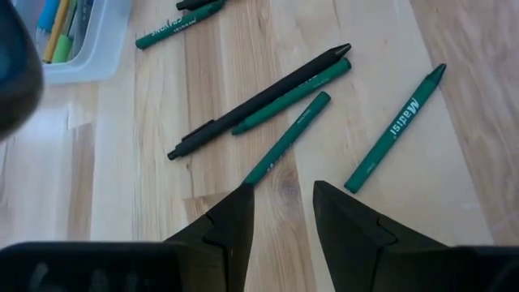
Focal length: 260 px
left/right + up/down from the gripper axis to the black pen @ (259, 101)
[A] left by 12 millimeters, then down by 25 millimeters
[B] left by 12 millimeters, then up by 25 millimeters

[B] left by 12 millimeters, then up by 25 millimeters

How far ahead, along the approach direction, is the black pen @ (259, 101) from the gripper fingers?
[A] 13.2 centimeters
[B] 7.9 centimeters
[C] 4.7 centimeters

[B] 7.9 centimeters

